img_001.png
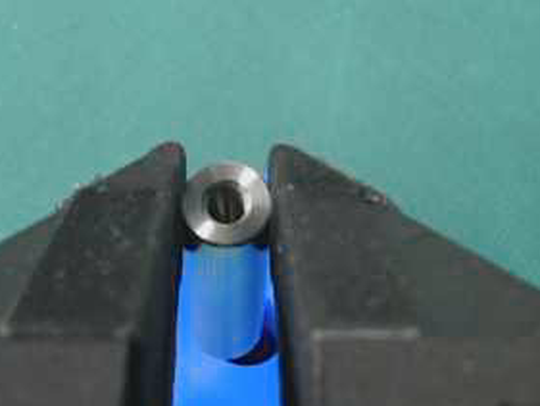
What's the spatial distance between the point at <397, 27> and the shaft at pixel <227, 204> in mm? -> 169
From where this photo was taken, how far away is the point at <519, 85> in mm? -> 297
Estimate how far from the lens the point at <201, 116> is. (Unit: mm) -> 290
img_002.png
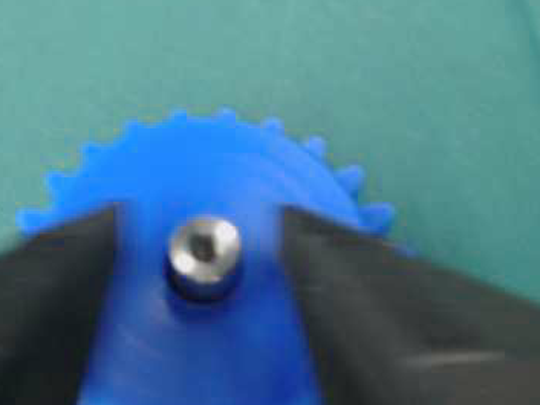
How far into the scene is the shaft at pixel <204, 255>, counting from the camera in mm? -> 157
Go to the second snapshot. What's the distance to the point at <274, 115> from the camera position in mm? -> 233
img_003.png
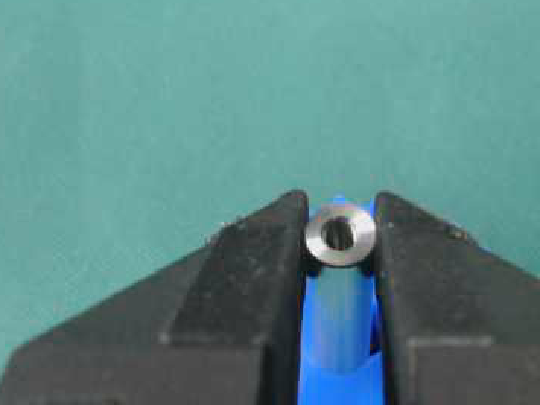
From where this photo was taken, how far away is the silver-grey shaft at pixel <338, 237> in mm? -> 145
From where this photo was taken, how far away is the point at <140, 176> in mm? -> 280
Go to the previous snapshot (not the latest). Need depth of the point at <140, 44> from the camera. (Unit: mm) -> 240
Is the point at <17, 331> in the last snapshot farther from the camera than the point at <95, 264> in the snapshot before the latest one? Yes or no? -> yes
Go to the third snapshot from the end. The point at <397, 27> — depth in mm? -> 304
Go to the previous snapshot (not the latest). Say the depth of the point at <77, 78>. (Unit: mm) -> 235
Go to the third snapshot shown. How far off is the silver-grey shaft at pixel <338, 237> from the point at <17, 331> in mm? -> 141
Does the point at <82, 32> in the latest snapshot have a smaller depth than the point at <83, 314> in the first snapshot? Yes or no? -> no
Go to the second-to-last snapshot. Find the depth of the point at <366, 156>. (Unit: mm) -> 229
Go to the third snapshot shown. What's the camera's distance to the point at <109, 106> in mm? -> 292
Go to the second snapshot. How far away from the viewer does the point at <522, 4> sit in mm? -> 249
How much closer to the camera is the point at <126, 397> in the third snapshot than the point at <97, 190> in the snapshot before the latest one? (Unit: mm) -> 86
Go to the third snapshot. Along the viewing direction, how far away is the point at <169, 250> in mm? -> 269
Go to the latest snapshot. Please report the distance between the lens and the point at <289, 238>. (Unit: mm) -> 128
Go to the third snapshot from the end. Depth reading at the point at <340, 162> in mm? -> 286
